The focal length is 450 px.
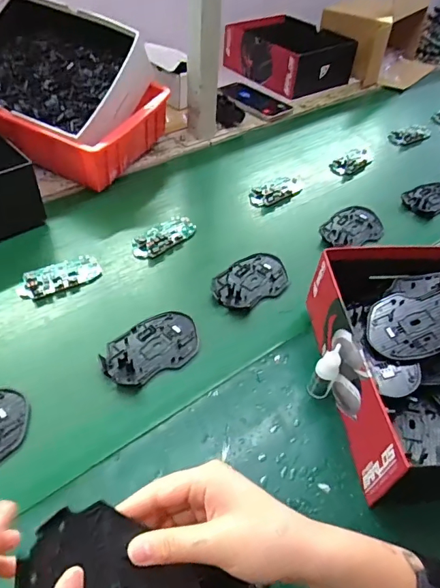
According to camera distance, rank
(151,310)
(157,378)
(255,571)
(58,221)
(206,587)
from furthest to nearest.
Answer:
(58,221) → (151,310) → (157,378) → (206,587) → (255,571)

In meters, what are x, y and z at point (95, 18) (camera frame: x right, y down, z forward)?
(-0.180, -0.397, 0.654)

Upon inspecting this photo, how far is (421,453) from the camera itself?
0.403 meters

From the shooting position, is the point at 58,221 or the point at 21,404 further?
the point at 58,221

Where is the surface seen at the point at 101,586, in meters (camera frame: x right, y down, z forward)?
(-0.076, 0.186, 0.289)

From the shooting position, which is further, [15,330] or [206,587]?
[15,330]

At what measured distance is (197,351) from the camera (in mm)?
502

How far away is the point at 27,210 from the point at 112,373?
27.7 cm

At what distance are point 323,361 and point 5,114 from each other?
0.549 m

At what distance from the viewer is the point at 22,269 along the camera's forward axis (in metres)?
0.581

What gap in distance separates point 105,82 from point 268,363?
474 mm

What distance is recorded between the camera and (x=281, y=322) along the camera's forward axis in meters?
0.538

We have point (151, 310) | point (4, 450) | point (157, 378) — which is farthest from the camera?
point (151, 310)

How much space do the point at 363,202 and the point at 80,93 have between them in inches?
18.33

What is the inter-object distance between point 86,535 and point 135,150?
582 mm

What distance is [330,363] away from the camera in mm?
432

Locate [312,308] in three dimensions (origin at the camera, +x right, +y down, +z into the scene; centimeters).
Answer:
(10.7, 1.7, 52.1)

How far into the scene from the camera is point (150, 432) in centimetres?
42.3

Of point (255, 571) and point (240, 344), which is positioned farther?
point (240, 344)

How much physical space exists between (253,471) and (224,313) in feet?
0.641

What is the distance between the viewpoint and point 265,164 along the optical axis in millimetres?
784

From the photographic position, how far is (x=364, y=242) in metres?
0.644

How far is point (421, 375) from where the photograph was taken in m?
0.446
